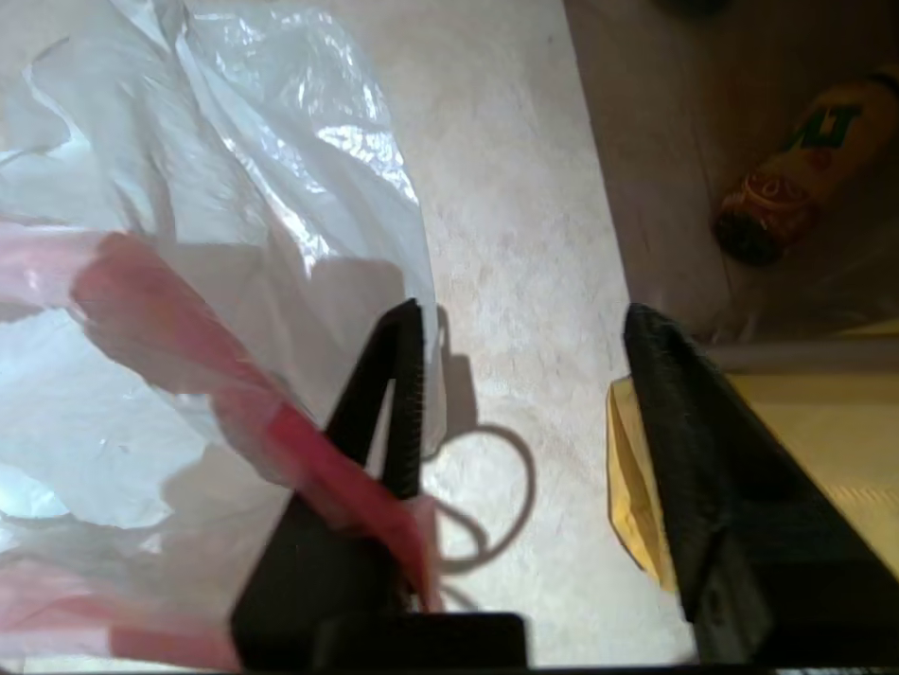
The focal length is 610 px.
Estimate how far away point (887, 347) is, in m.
0.269
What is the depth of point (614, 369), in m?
0.459
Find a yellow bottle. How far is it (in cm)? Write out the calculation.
Pixel: (804, 162)
Edges: (789, 136), (840, 185)
Size in pixels = √((840 − 789)² + (185 − 136)²) = 71 px
Real size ≈ 5.3 cm
Depth = focal length × real size ÷ size in pixels = 610 × 5.3 ÷ 71 = 45.5 cm
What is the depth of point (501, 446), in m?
0.437
